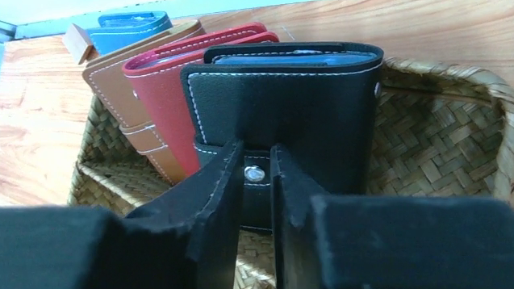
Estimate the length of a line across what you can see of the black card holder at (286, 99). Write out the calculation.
Actual size ≈ 7.1 cm
Edge pixels: (196, 138), (371, 134)
Size in pixels = √((371 − 196)² + (138 − 134)²) = 175 px
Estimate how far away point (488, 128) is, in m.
0.157
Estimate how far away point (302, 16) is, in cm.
23.1
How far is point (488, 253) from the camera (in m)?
0.031
